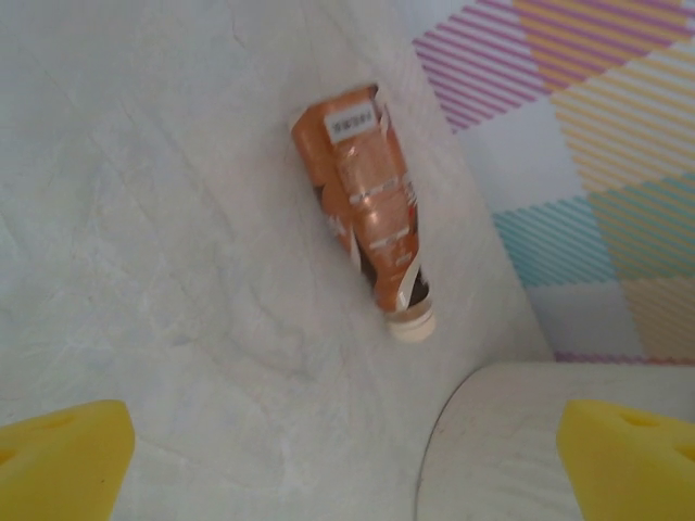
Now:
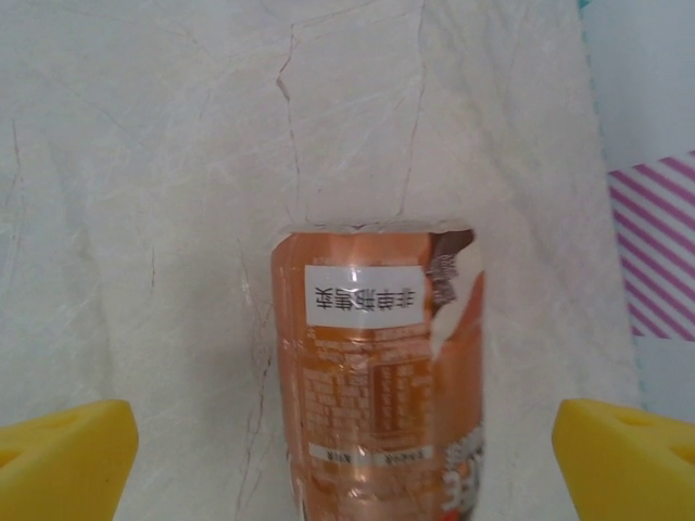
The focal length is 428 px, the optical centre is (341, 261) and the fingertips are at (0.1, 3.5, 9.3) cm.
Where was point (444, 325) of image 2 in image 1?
[384, 124]
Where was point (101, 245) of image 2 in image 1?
[194, 156]
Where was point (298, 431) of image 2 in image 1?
[341, 197]
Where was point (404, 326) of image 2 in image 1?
[371, 128]
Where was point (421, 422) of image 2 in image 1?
[390, 167]
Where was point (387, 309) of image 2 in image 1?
[363, 123]
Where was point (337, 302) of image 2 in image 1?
[343, 126]
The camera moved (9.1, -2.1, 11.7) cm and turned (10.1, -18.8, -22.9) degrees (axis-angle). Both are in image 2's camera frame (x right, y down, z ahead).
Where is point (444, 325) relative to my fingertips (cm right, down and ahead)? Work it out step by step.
Same point in image 1: (384, 124)
Lens distortion: small
Without the rotation = (384, 124) rotated by (-10.1, 18.8, 22.9) degrees = (569, 250)
Disparity in x = 569 - 444 = 125 px
Pixels from centre = 569 - 341 = 228 px
Depth = (focal length * move right - pixels from centre * move ahead) / disparity = (428 * 9.1 - 228 * 11.7) / 125 = (3894.8 - 2667.6) / 125 = 1227.2 / 125 = 9.8 cm
Right of the camera = (x - centre x) * depth / focal length = (444 - 341) * 9.8 / 428 = 2.4 cm
Down from the camera = (y - centre y) * depth / focal length = (325 - 261) * 9.8 / 428 = 1.5 cm
From the fingertips = (right, down, depth) - fingertips = (2.4, 1.5, 9.8) - (0.1, 3.5, 9.3) = (2.3, -2.0, 0.5) cm
Between the fingers? maybe
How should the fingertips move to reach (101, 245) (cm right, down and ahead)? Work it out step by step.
Same point in image 1: (194, 156)
Lens distortion: small
Without the rotation = (194, 156) rotated by (-10.1, 18.8, 22.9) degrees = (372, 217)
Disparity in x = 372 - 101 = 271 px
Pixels from centre = 372 - 341 = 31 px
Depth = (focal length * move right - pixels from centre * move ahead) / disparity = (428 * 9.1 - 31 * 11.7) / 271 = (3894.8 - 362.7) / 271 = 3532.1 / 271 = 13.0 cm
Right of the camera = (x - centre x) * depth / focal length = (101 - 341) * 13.0 / 428 = -7.3 cm
Down from the camera = (y - centre y) * depth / focal length = (245 - 261) * 13.0 / 428 = -0.5 cm
From the fingertips = (right, down, depth) - fingertips = (-7.3, -0.5, 13.0) - (0.1, 3.5, 9.3) = (-7.4, -4.0, 3.7) cm
Between the fingers? no
